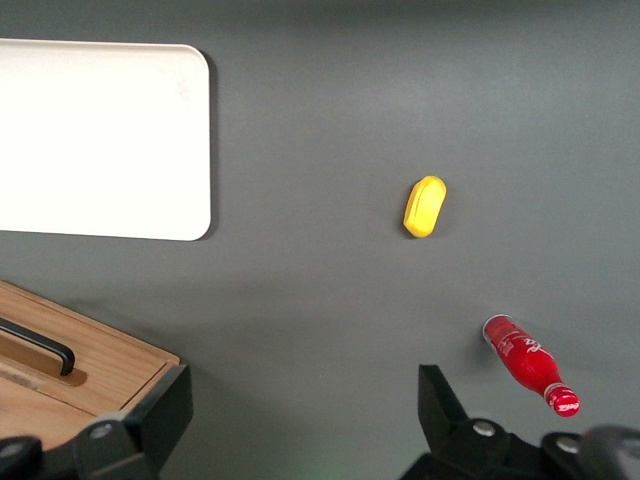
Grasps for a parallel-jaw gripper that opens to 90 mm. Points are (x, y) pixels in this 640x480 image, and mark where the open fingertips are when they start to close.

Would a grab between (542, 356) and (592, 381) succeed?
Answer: No

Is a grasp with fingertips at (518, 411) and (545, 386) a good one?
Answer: No

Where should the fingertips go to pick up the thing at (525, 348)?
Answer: [[535, 399], [563, 374]]

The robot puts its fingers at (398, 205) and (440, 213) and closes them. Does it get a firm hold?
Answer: Yes

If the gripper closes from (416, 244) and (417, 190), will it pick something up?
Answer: No

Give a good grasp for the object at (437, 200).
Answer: [[401, 198], [441, 212]]

